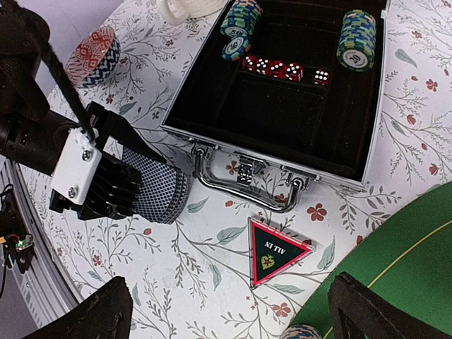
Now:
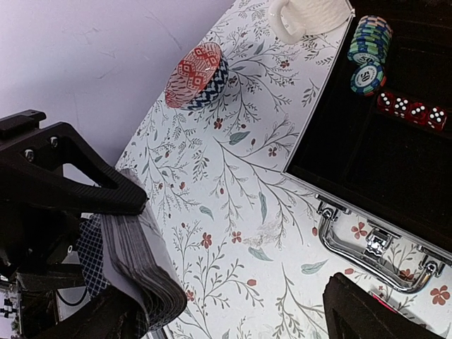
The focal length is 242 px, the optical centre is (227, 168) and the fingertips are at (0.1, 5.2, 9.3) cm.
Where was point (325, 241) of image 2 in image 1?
[202, 178]
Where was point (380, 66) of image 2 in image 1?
[246, 37]
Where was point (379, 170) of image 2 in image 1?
[245, 116]
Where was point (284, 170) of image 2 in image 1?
[163, 123]
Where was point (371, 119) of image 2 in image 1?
[236, 77]
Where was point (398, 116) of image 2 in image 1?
[260, 73]
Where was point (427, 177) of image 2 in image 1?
[287, 117]
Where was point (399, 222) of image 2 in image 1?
[260, 147]
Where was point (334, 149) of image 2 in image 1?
[205, 104]
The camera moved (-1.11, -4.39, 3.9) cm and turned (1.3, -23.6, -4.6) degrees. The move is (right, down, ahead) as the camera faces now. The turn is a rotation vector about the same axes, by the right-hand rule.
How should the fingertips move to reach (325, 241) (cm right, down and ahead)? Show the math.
Match in image 1: (202, 178)
Lens distortion: too large to triangulate
Estimated depth ≈ 18.7 cm
Right of the camera ≈ 8.4 cm
Down from the camera ≈ 6.3 cm
From the fingertips = (right, down, depth) - fingertips = (8.4, 6.3, 18.7) - (0.1, 5.2, 9.3) = (8.3, 1.1, 9.4) cm
Between the fingers? no
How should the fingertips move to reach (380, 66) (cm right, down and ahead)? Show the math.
Match in image 1: (246, 37)
Lens distortion: too large to triangulate
Estimated depth ≈ 18.1 cm
Right of the camera ≈ 14.3 cm
Down from the camera ≈ -9.5 cm
From the fingertips = (right, down, depth) - fingertips = (14.3, -9.5, 18.1) - (0.1, 5.2, 9.3) = (14.2, -14.7, 8.8) cm
Between the fingers? no
